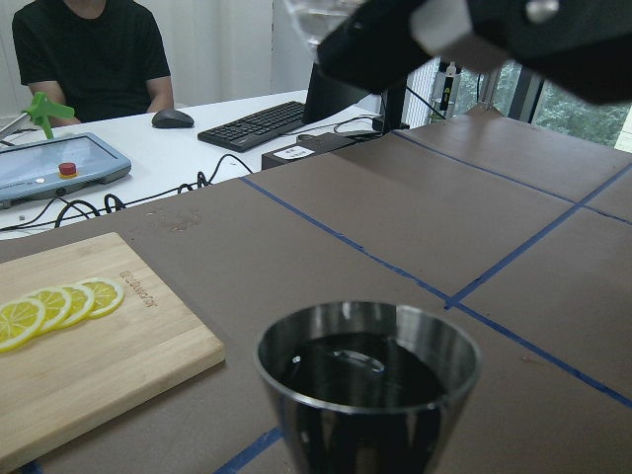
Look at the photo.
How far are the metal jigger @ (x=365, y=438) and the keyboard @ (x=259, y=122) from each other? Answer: approx. 48.4 inches
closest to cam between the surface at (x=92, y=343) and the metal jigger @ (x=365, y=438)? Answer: the metal jigger @ (x=365, y=438)
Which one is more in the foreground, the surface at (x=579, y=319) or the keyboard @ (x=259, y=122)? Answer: the surface at (x=579, y=319)
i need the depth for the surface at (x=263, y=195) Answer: approx. 27.3 inches
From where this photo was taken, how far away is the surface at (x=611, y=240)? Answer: approx. 26.1 inches
